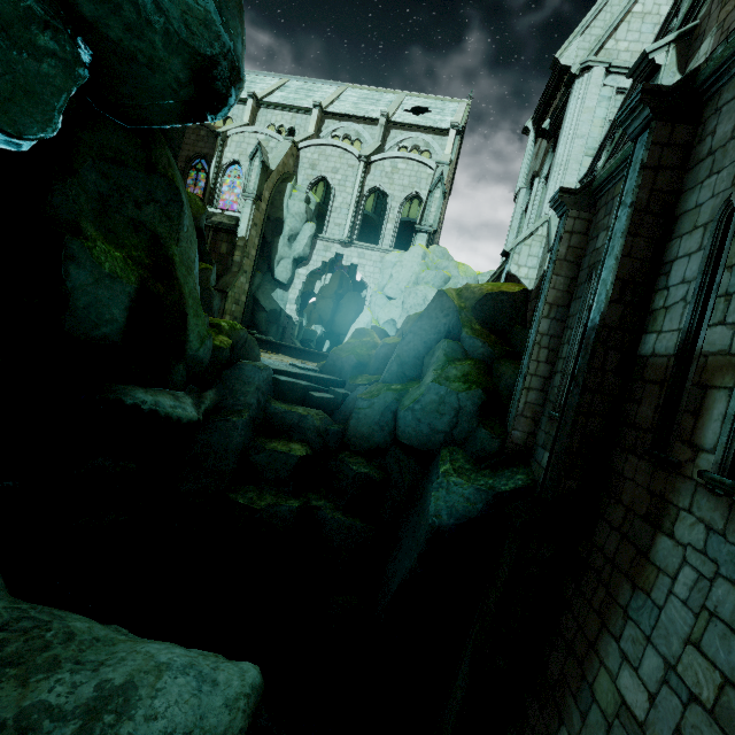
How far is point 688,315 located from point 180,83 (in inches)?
348

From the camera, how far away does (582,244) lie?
27.1ft

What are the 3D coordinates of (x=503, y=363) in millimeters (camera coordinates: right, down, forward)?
(3677, -109, 9930)

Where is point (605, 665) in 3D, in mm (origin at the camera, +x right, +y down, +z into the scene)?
(2670, 3339, 4117)

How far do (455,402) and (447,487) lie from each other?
2.18 meters

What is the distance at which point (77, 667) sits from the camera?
3717 millimetres

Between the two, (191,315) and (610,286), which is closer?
(610,286)

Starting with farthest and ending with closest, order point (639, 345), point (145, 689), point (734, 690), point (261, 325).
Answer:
1. point (261, 325)
2. point (639, 345)
3. point (145, 689)
4. point (734, 690)

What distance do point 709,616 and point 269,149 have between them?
34.0m

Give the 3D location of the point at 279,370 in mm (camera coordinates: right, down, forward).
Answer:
(-2899, 95, 12125)

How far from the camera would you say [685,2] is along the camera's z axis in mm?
8422

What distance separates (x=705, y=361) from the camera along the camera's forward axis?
157 inches

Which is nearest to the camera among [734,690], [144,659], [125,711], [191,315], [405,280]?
[734,690]

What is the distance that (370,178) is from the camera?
2800 cm

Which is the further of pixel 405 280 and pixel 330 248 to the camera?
pixel 330 248

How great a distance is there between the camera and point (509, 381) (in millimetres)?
9461

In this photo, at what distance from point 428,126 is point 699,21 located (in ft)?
85.7

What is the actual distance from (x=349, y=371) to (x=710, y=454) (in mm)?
10614

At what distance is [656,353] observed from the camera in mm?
4848

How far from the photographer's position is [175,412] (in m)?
7.82

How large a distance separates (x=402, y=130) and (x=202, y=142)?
53.9 feet

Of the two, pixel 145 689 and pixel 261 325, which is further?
pixel 261 325

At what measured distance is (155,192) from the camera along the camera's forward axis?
8.45 meters
